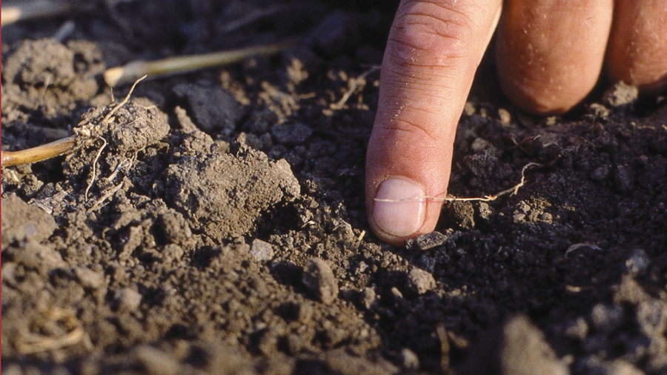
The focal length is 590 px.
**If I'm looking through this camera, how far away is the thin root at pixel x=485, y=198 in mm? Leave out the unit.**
132

